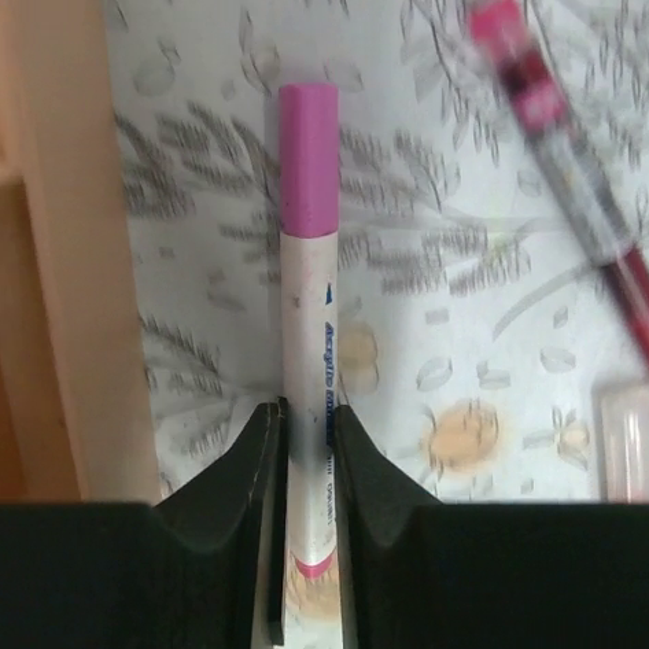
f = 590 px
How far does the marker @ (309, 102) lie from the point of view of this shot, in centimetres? 11.5 centimetres
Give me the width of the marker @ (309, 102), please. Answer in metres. 0.011 metres
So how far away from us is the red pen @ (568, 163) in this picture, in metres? 0.123 metres
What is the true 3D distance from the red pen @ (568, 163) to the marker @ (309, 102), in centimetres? 5.6 centimetres
